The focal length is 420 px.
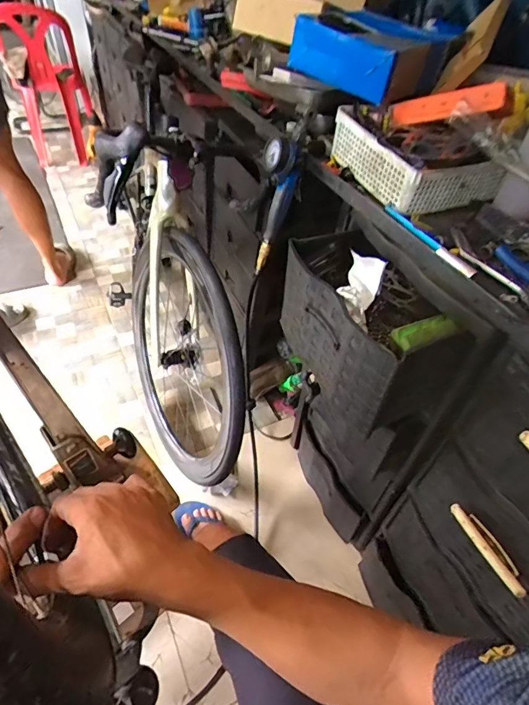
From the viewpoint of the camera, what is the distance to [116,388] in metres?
1.36

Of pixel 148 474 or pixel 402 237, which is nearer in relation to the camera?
pixel 402 237

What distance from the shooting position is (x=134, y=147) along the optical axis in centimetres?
68.5

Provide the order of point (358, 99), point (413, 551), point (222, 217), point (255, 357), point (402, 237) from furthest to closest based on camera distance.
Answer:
1. point (255, 357)
2. point (222, 217)
3. point (413, 551)
4. point (358, 99)
5. point (402, 237)

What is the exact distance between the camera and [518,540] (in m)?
0.58

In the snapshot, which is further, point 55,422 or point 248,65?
point 248,65

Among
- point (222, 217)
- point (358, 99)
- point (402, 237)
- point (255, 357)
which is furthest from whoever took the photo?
point (255, 357)

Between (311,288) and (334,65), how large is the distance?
1.251ft

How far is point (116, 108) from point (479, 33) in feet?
6.30

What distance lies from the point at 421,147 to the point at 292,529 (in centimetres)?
93.0

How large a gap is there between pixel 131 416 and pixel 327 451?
63.3cm

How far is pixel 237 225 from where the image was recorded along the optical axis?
1169 mm

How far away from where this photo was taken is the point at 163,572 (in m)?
0.33

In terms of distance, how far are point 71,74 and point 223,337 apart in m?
2.24

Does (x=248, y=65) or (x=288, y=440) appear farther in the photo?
(x=288, y=440)

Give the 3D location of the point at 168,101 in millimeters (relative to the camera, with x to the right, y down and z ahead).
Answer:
(-307, -801, 1342)

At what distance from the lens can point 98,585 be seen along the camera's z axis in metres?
0.33

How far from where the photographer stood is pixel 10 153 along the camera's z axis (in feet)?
4.33

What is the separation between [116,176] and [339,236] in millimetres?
390

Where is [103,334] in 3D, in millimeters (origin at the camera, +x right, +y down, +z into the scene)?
(-573, -65, 1500)

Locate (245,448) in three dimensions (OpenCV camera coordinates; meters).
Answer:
(-0.053, 0.272, 1.187)

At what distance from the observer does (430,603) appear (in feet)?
2.70

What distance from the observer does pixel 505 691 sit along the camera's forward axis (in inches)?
10.75
